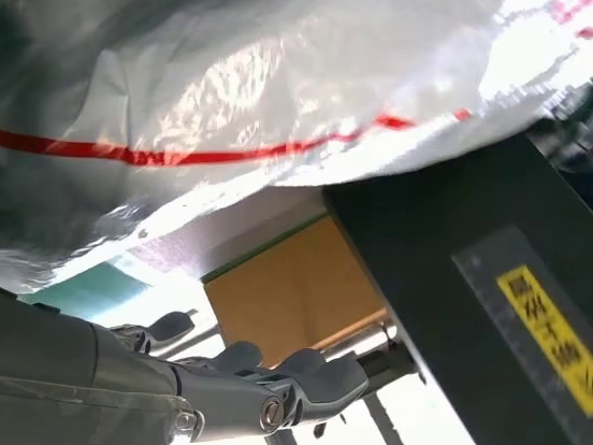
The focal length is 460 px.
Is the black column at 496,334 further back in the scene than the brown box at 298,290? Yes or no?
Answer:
No.
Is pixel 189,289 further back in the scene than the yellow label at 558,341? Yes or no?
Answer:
Yes.
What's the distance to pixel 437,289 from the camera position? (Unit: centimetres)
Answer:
33.5cm.
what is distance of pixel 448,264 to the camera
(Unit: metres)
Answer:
0.340m.
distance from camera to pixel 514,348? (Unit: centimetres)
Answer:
31.2cm.
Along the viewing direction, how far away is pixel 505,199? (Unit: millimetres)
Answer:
352mm.
